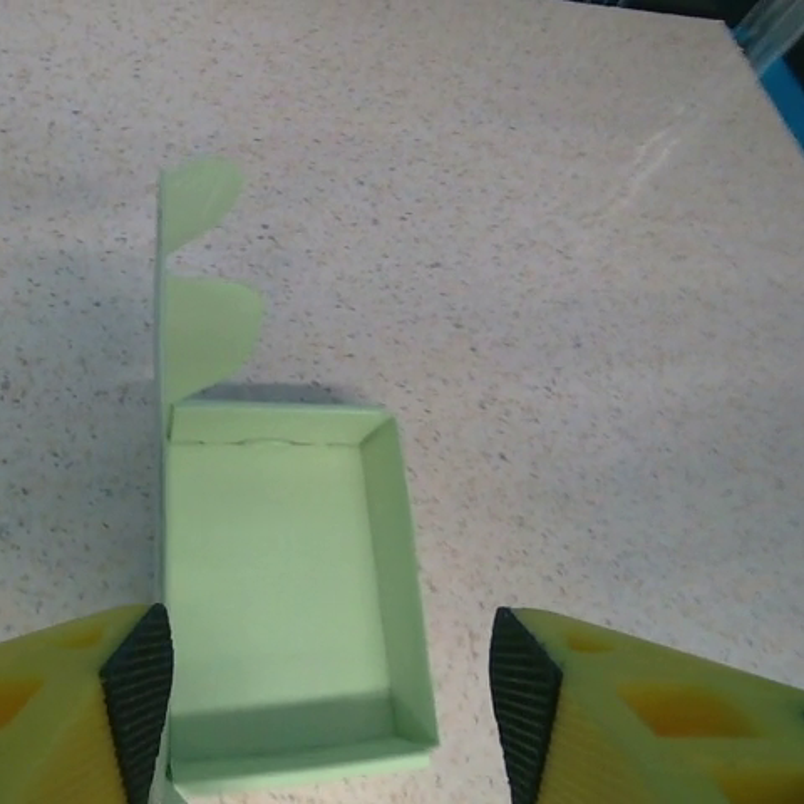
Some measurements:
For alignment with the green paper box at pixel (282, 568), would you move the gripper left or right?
Left.
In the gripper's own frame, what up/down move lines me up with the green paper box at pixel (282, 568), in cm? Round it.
Down by 14 centimeters.
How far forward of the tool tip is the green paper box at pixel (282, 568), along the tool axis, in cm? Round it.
Around 17 centimeters.
